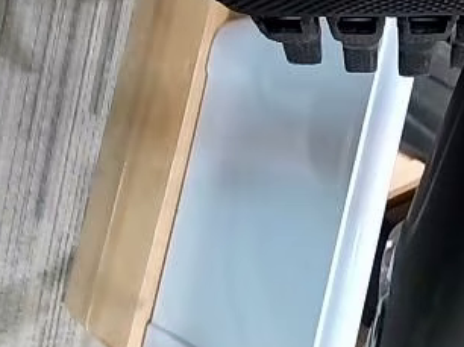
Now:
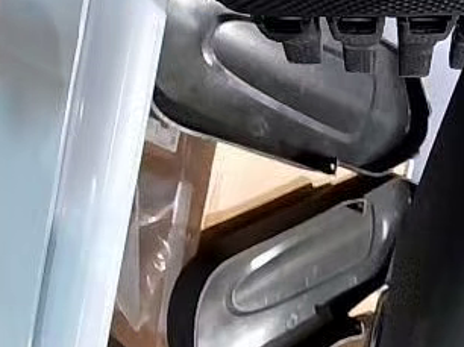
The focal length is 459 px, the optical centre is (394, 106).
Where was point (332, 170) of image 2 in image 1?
hidden
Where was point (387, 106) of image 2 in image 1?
out of view
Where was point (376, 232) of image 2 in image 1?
out of view
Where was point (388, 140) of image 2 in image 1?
out of view
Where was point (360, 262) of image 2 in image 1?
hidden
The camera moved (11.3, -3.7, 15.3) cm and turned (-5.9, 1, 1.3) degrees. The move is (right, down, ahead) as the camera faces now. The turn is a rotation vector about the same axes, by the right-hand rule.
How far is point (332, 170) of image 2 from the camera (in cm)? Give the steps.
Match in image 1: hidden, so can't triangulate
Depth ≈ 41.6 cm
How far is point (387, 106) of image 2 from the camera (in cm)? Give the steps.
Match in image 1: out of view, so can't triangulate
Depth ≈ 44.7 cm
